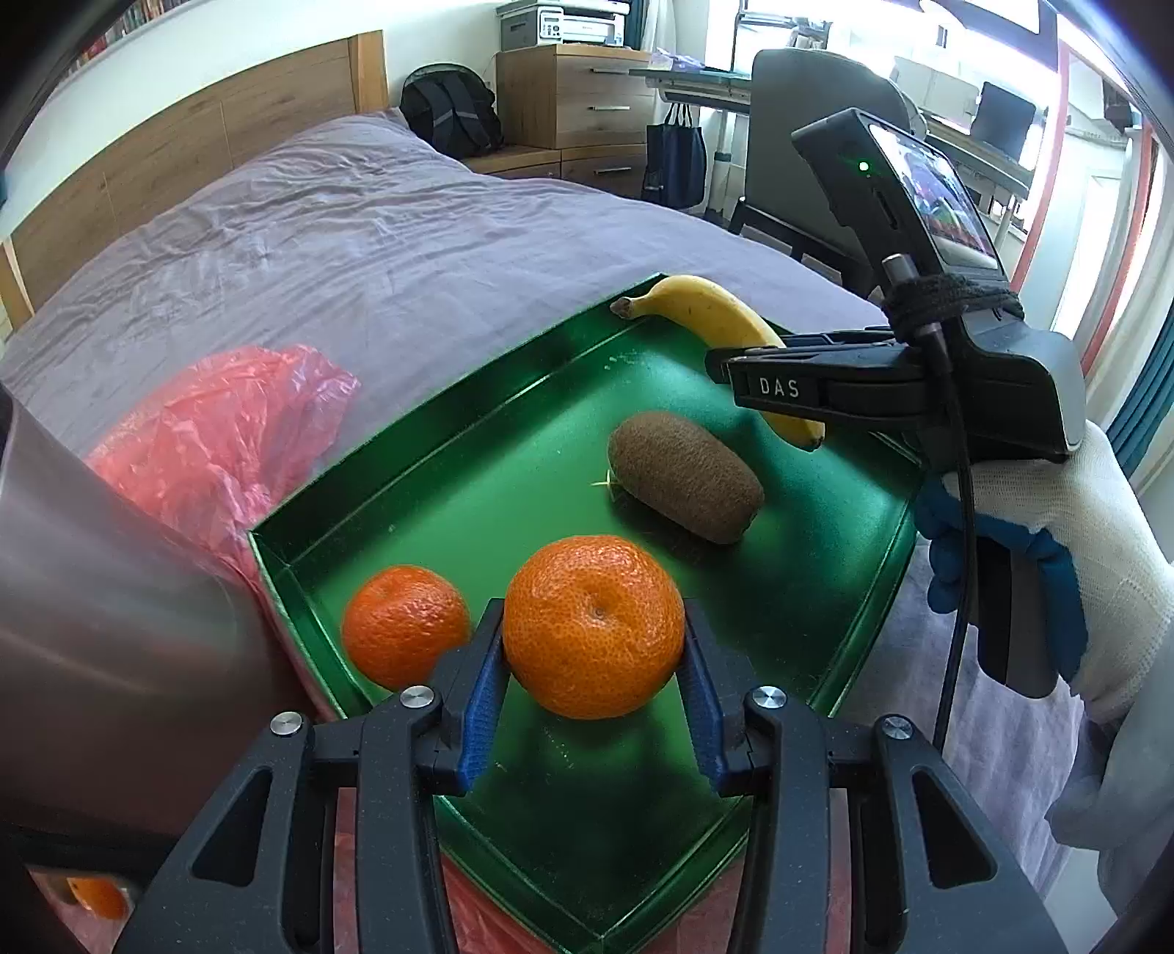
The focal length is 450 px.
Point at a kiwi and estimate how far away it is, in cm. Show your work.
Location: (666, 459)
Opposite edges: (617, 428), (753, 518)
Apparent size = √((753 − 617)² + (518 − 428)²) = 163 px
Physical size ≈ 7.1 cm
Distance = focal length × physical size / apparent size = 450 × 7.1 / 163 = 19.6 cm
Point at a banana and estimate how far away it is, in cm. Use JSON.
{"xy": [690, 303], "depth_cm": 21.6}
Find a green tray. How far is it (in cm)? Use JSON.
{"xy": [593, 829], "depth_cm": 12.5}
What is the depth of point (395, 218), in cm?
46.7
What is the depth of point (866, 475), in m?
0.221
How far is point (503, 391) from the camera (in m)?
0.242
